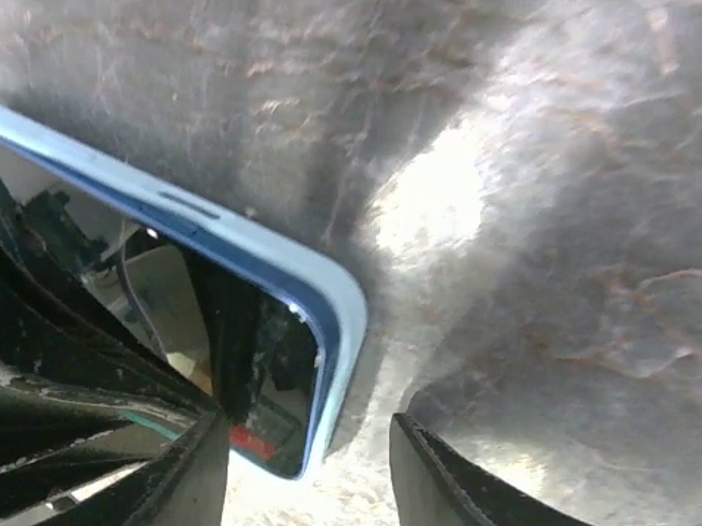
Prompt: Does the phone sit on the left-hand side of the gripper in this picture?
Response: Yes.

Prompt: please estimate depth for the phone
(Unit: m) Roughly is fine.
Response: 0.14 metres.

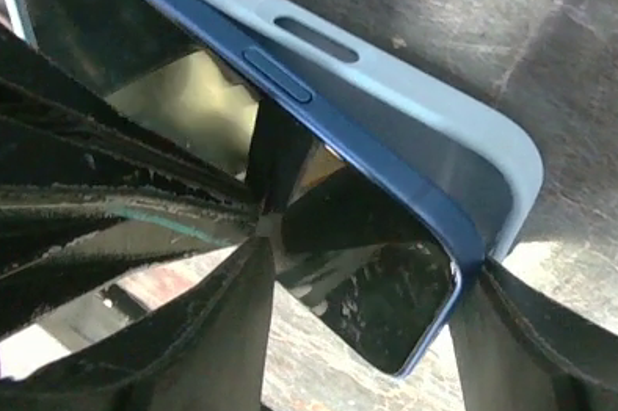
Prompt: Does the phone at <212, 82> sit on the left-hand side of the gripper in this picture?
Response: Yes.

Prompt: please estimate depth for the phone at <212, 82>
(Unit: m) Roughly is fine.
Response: 0.13 metres.

